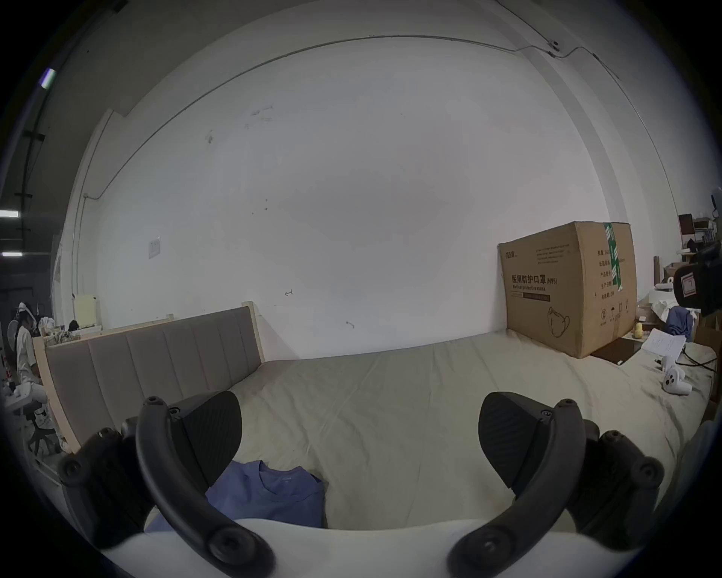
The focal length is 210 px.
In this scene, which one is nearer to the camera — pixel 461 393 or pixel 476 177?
pixel 461 393

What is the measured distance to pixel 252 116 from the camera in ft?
3.914

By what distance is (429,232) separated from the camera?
112.6cm

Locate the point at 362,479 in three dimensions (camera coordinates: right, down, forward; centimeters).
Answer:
(0.2, 37.3, 31.3)

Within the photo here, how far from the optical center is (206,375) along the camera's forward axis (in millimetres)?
715

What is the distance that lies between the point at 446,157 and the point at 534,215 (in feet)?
2.269

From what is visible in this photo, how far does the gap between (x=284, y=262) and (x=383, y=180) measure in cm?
75.4

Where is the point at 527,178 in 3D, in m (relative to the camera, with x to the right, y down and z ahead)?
(1.116, -0.753, 1.026)

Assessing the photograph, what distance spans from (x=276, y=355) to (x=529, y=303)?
57.56 inches

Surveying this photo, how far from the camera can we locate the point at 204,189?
1247 mm

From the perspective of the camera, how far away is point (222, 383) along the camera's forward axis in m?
0.799

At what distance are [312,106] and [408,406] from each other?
1840 millimetres

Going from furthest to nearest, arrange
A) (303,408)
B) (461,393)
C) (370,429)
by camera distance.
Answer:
(303,408) > (461,393) > (370,429)

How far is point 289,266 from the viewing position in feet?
3.962

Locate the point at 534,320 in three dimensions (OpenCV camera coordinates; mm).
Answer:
(836, 145, 804)

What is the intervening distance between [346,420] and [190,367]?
65.1 centimetres

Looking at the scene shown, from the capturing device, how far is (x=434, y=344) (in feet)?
3.564

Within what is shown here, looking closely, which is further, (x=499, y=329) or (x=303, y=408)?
(x=499, y=329)

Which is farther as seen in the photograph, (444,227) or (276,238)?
(276,238)

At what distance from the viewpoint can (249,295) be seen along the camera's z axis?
48.75 inches

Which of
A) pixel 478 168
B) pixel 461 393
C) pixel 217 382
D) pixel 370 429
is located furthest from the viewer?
pixel 478 168

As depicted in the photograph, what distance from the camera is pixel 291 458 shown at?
384 mm

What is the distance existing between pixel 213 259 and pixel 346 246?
0.949 meters
